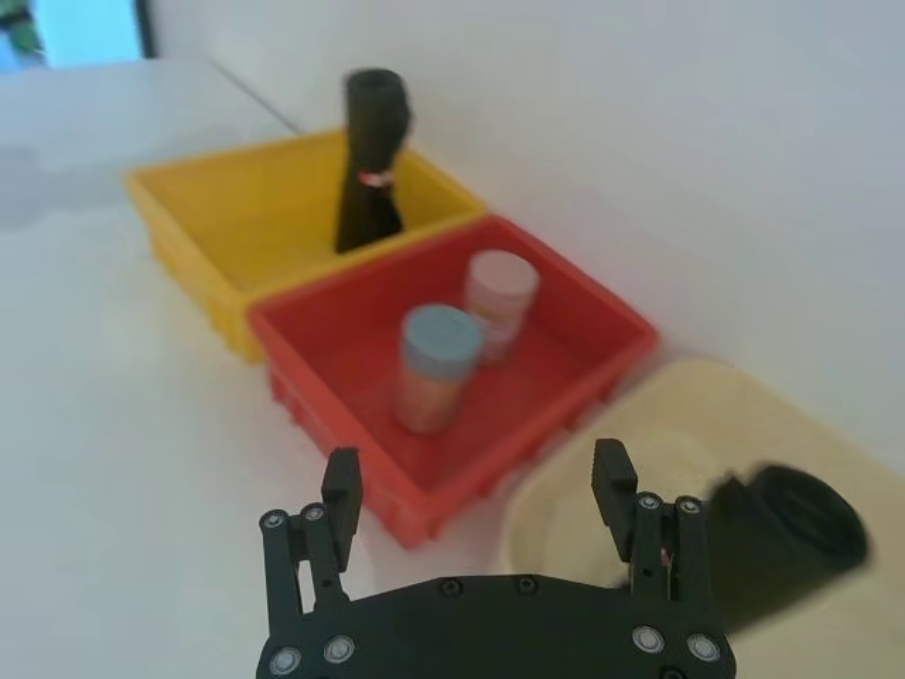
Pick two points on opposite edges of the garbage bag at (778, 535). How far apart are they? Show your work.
Actual span ≈ 4.8 cm
Opposite edges: (751, 473), (804, 595)
Span in the image = √((804 − 751)² + (595 − 473)²) = 133 px
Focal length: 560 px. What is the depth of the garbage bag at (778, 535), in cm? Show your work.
Distance from the camera = focal length × actual span / span in the image = 560 × 4.8 / 133 = 20.2 cm
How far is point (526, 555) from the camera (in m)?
0.33
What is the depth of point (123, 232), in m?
0.47
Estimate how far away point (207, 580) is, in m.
0.30
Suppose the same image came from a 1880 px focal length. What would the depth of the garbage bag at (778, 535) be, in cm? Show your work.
Distance from the camera = focal length × actual span / span in the image = 1880 × 4.8 / 133 = 67.8 cm
